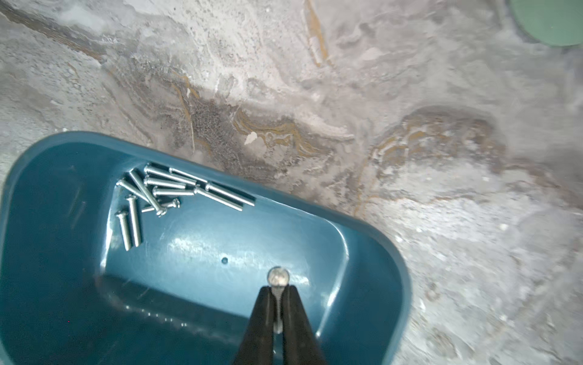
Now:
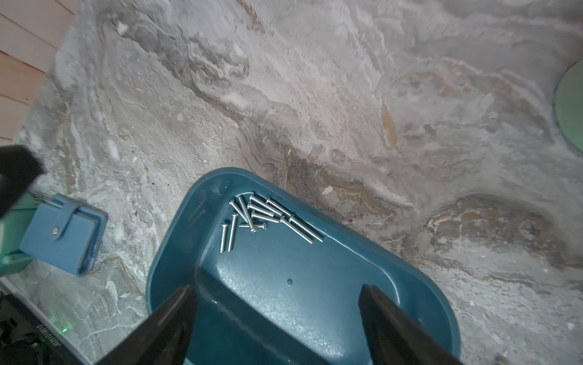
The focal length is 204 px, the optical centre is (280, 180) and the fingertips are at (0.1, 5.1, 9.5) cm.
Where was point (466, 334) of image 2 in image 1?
[414, 260]
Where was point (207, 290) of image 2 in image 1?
[122, 297]
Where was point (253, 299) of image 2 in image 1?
[186, 291]
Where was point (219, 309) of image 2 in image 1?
[145, 315]
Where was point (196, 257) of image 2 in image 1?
[94, 265]
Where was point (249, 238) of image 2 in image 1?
[161, 221]
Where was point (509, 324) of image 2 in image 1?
[452, 240]
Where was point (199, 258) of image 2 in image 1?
[97, 264]
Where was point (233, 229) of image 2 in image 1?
[135, 217]
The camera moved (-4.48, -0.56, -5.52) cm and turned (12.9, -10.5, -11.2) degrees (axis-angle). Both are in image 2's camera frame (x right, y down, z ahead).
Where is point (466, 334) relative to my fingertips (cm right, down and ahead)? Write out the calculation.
Same point in image 1: (414, 260)
Lens distortion: small, but non-square pixels can throw off triangulation
Depth by eye ≈ 19.9 cm
Right of the camera ≈ 18.3 cm
Down from the camera ≈ 14.0 cm
Offset = (right, down, depth) - fingertips = (18.3, 14.0, 19.9) - (0.1, 5.1, 9.5) = (18.2, 8.9, 10.4) cm
Would the fingertips close on that exact spot? no
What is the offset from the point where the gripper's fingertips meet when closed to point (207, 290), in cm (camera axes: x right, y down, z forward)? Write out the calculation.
Same point in image 1: (122, 297)
Lens distortion: small
With the camera's turn undone = (122, 297) rotated by (-12.9, 10.5, 11.2) degrees = (135, 314)
Parallax in x = 135 - 207 = -72 px
Pixels from centre = 135 - 280 = -145 px
Depth = (focal length · move right - pixels from centre · move ahead) / parallax = (204 · (-4.48) - (-145) · (-5.52)) / (-72) = (-913.92 - 800.4) / (-72) = -1714.32 / (-72) = 23.8 cm
Right of the camera ≈ -8.4 cm
Down from the camera ≈ 12.0 cm
Offset = (right, down, depth) - fingertips = (-8.4, 12.0, 23.8) - (0.1, 5.1, 9.5) = (-8.5, 6.9, 14.3) cm
Would the fingertips close on that exact spot? no
